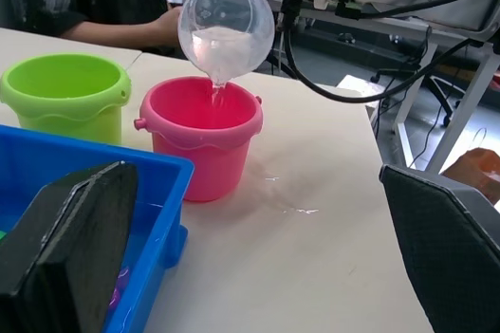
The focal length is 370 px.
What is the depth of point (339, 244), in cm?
34.5
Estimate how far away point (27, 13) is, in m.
0.802
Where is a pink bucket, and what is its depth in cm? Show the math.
Pixel: (201, 140)
Endpoints: (139, 111), (245, 156)
Apparent size = sqrt((245 - 139)^2 + (156 - 111)^2) = 115 px
Real size: about 10.2 cm
Distance from the camera = focal length * real size / apparent size = 370 * 10.2 / 115 = 32.8 cm
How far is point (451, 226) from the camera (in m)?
0.069
